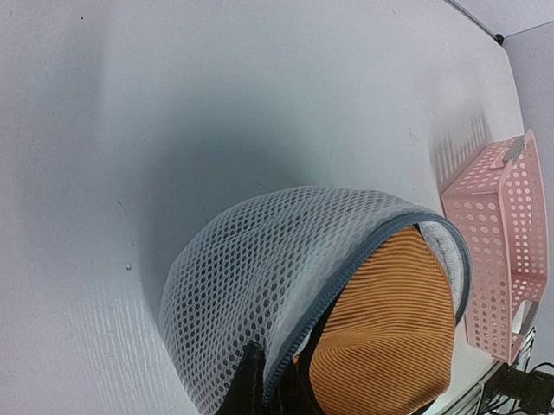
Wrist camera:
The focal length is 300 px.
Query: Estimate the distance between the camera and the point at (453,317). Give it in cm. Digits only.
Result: 13.3
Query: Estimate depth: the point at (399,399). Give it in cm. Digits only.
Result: 13.3
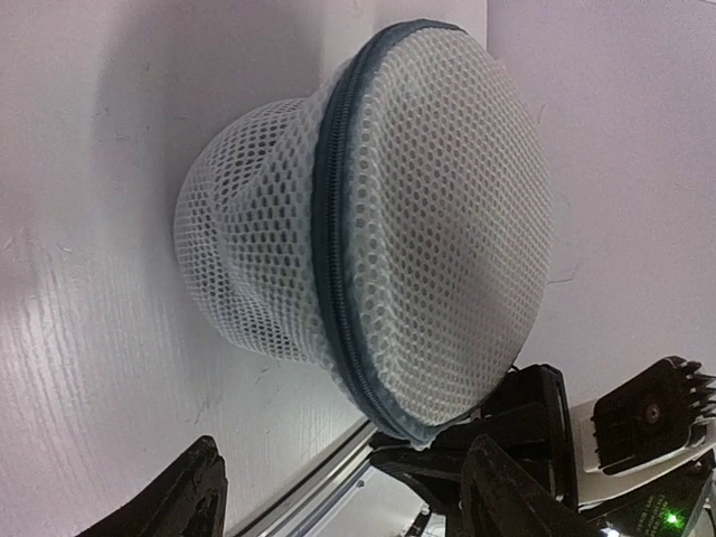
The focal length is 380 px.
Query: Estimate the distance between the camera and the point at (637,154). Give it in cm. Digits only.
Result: 55.8
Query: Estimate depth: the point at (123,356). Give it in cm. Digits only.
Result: 16.1
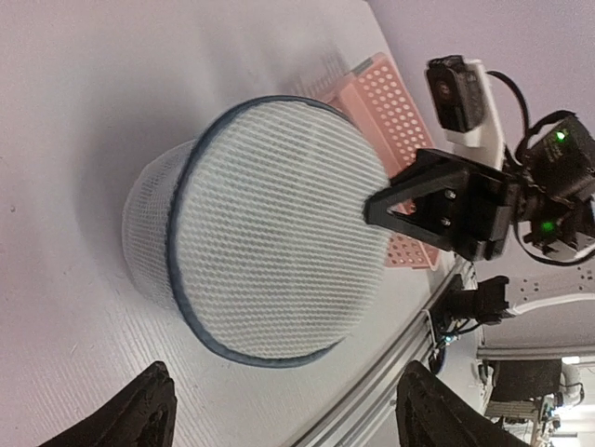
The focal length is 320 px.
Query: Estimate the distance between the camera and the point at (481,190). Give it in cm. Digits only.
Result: 19.9
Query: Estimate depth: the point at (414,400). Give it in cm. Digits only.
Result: 8.1
